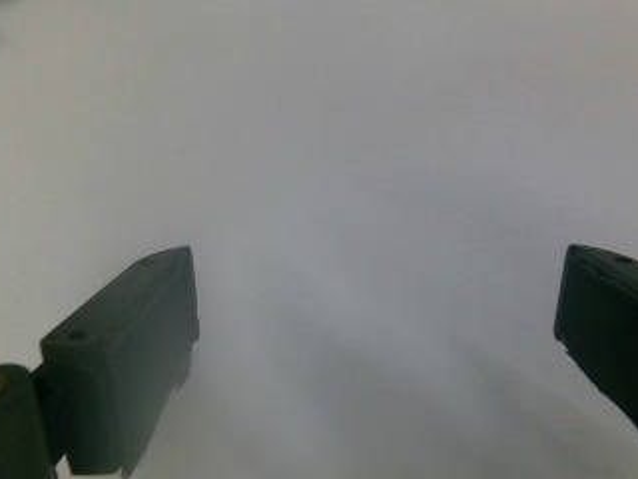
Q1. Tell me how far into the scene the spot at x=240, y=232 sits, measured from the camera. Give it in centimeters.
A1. About 16.3cm from the camera.

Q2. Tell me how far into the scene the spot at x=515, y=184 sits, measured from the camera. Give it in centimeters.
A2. About 16.2cm from the camera.

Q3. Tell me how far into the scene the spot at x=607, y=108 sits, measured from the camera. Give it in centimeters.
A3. About 18.0cm from the camera.

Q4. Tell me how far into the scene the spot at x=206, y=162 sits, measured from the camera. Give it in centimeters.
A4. About 18.6cm from the camera.

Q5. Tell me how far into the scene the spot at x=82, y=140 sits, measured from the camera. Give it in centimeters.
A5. About 20.2cm from the camera.

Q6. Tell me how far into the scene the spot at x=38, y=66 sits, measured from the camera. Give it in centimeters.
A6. About 24.2cm from the camera.

